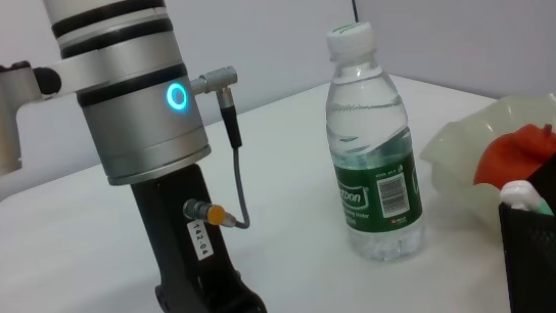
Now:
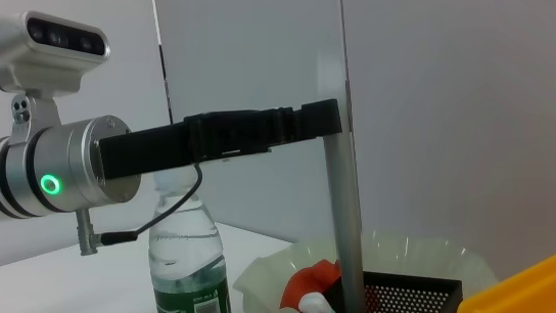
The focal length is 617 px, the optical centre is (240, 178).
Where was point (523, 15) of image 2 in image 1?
out of view
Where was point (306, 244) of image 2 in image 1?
[506, 103]
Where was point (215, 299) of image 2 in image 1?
[399, 174]
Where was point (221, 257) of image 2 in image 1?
[406, 129]
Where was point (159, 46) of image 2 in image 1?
out of view
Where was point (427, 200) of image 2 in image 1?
out of view
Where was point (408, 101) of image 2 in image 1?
out of view
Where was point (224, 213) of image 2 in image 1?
[408, 67]
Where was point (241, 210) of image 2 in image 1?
[428, 63]
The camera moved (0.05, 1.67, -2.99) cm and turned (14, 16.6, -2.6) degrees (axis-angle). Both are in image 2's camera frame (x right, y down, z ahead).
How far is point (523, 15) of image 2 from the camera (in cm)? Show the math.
In image 1: out of view, so can't triangulate
Depth ≈ 50.4 cm
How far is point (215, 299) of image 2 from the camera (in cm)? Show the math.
In image 1: (399, 174)
Lens distortion: small
Without the rotation = (399, 174) rotated by (-14, -16.6, 2.6) degrees = (215, 330)
Parallax in y = 330 - 299 = 31 px
Pixels from centre = 330 - 178 = 152 px
Depth = (focal length * move down - pixels from centre * move ahead) / parallax = (617 * 1.67 - 152 * (-2.99)) / 31 = (1030.39 - (-454.48)) / 31 = 1484.87 / 31 = 47.9 cm
